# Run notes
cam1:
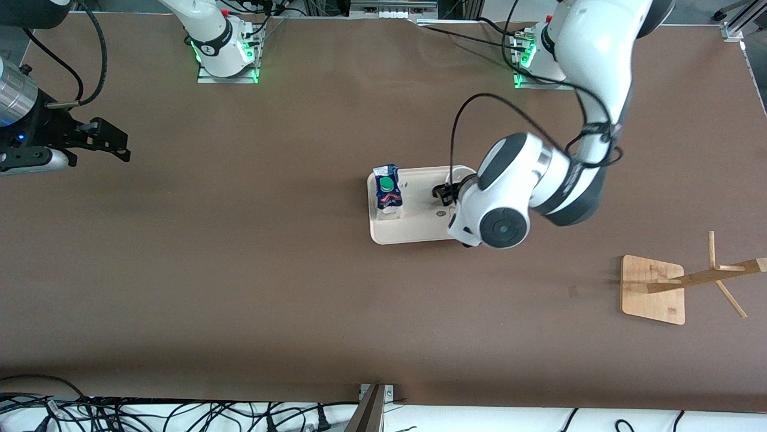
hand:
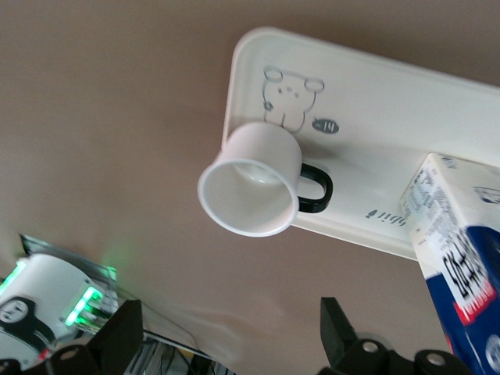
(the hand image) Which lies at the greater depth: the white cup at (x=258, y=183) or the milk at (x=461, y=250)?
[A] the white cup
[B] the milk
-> [A]
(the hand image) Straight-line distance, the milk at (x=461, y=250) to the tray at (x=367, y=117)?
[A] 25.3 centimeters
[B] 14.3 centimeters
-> [B]
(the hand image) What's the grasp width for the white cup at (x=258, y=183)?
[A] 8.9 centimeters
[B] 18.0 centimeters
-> [A]
